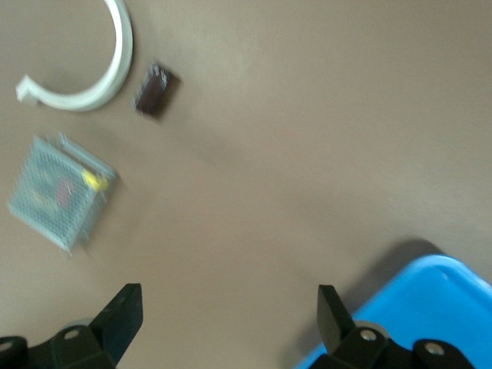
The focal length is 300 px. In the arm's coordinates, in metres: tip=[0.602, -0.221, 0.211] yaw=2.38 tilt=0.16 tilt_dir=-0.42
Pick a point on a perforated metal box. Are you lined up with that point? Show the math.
Perforated metal box: at (65, 184)
Going straight down, the gripper lands at: (265, 213)
Gap right in the image ≈ -0.253 m
Gap up in the image ≈ 0.038 m
Image right, in the arm's axes = (cos(yaw), sin(yaw)) = (cos(2.38), sin(2.38)) = (-0.724, 0.690)
Image up, in the arm's axes = (-sin(yaw), cos(yaw)) = (-0.690, -0.724)
Move = gap right × image right + gap up × image up = -0.253 × (-0.724, 0.690) + 0.038 × (-0.690, -0.724) = (0.157, -0.202) m
New position = tip + move = (0.602, -0.221) + (0.157, -0.202) = (0.759, -0.423) m
Distance to move = √(0.157² + (-0.202)²) = 0.256 m
Lined up (within 0.02 m)? 0.256 ≥ 0.02, so no
